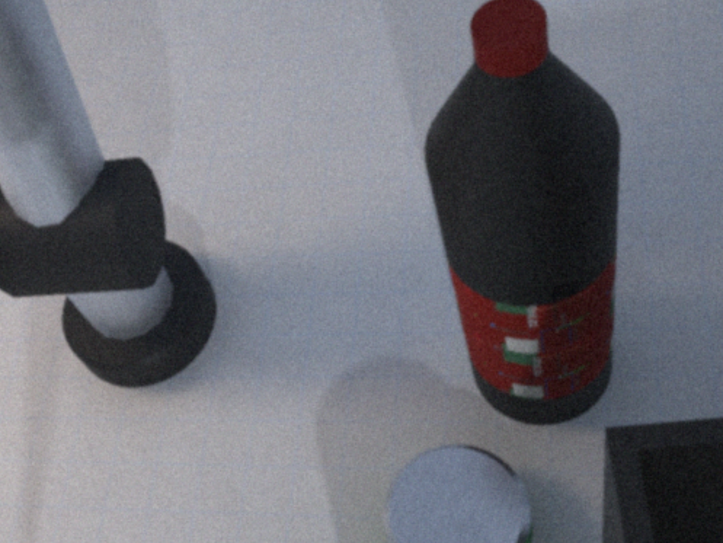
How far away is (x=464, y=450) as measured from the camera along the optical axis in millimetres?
619

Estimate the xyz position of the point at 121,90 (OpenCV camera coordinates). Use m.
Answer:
(-0.209, -0.158, 0.880)

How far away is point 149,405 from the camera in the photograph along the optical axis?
71.4cm

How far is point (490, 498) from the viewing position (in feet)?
1.974

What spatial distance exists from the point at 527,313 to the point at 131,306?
0.278 metres

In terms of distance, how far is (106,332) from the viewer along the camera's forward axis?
0.701 m

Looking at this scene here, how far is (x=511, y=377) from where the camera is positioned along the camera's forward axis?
60.4 centimetres

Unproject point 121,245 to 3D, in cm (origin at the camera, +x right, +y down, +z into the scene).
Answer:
(-14.3, -1.6, 60.1)

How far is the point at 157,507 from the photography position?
67.3 cm

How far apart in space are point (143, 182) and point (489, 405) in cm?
26.4

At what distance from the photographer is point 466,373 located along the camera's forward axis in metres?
0.683

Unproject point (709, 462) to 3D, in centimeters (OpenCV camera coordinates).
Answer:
(13.8, 7.6, 42.5)

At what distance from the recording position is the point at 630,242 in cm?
71.1

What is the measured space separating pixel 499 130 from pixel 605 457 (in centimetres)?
14.4

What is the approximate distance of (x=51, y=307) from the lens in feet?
2.540
